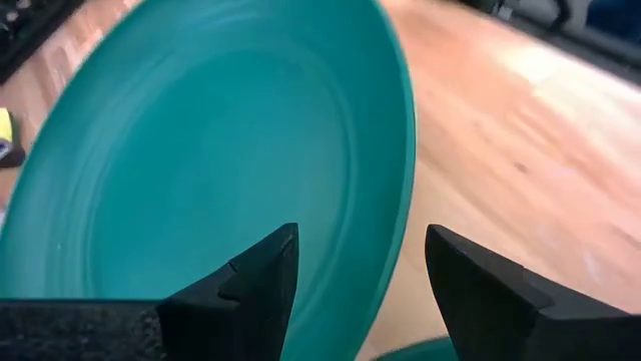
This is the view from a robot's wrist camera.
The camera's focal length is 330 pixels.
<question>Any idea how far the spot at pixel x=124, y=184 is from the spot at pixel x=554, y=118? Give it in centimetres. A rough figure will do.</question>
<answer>27 centimetres</answer>
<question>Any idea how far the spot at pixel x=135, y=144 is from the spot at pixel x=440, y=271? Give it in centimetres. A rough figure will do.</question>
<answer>22 centimetres</answer>
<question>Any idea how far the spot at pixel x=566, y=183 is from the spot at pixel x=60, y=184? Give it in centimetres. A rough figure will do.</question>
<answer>30 centimetres</answer>
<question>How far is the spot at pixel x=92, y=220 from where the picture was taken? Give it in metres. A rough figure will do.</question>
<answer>0.22 metres</answer>
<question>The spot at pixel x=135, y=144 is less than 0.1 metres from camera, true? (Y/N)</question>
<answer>N</answer>
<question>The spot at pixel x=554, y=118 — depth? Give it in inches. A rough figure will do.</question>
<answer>7 inches</answer>
